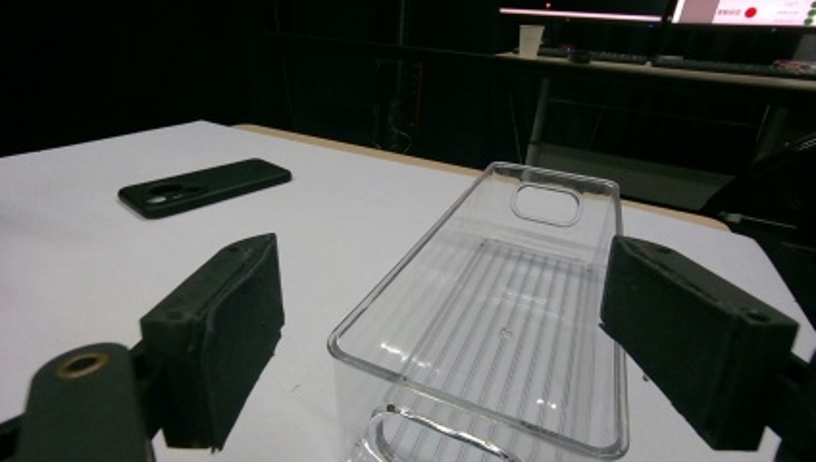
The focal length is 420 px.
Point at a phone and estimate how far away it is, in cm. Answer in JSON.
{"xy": [204, 185], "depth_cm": 43.7}
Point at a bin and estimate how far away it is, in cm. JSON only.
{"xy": [501, 318], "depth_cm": 28.1}
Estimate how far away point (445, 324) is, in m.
0.27
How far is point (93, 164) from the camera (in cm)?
49.5
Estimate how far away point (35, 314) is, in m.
0.26
